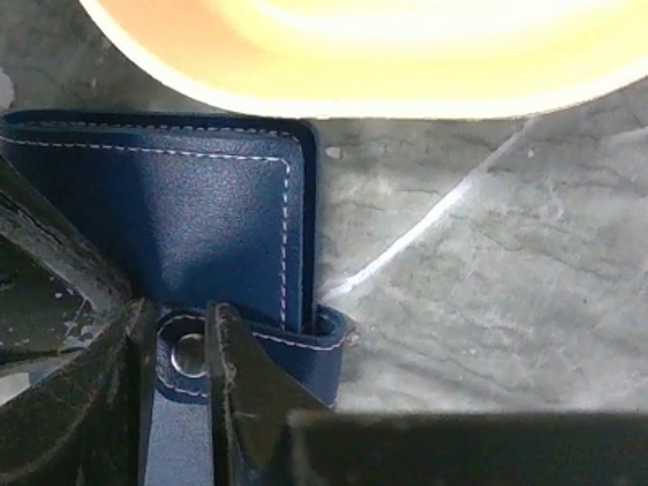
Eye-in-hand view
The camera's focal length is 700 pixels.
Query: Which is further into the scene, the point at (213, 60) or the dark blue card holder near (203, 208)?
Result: The dark blue card holder near (203, 208) lies farther out.
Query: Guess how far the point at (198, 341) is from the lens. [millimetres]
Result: 153 mm, roughly.
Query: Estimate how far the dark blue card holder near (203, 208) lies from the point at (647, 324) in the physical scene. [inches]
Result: Roughly 3.6 in in a straight line.
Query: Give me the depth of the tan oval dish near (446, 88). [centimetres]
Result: The depth is 10.4 cm.
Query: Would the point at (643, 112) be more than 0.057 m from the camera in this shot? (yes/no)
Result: yes
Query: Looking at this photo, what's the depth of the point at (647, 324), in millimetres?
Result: I'd estimate 150 mm.
